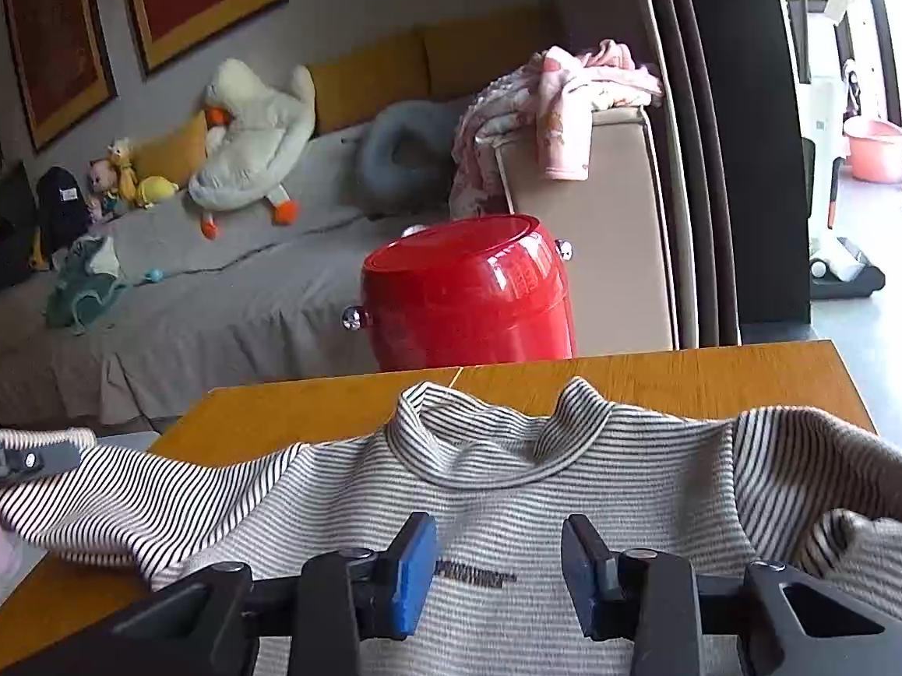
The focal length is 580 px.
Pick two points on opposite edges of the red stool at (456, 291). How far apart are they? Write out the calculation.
Real size ≈ 25.5 cm
Opposite edges: (360, 297), (570, 284)
Size in pixels = √((570 − 360)² + (297 − 284)²) = 210 px
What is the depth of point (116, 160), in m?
1.879
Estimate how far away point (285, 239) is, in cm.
165.6
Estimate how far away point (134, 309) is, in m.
1.438
